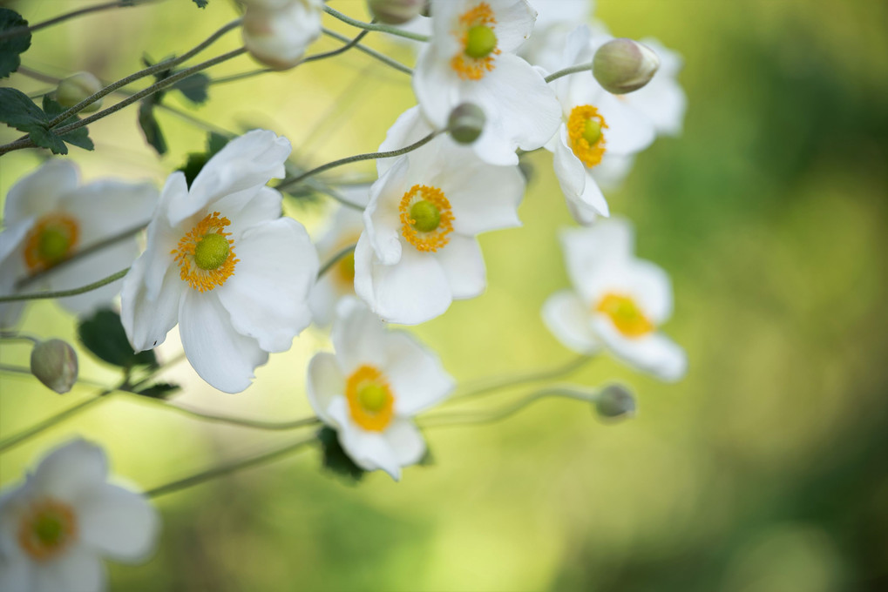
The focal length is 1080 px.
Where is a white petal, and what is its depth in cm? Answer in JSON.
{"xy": [272, 283], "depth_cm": 27.1}
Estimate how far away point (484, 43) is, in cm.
26.1
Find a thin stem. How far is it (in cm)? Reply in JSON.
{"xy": [228, 467], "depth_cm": 33.2}
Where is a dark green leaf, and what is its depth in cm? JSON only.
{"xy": [111, 340], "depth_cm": 32.3}
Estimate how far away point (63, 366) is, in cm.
27.3
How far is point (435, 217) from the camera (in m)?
0.293
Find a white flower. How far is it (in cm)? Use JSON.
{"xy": [224, 266], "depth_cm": 27.4}
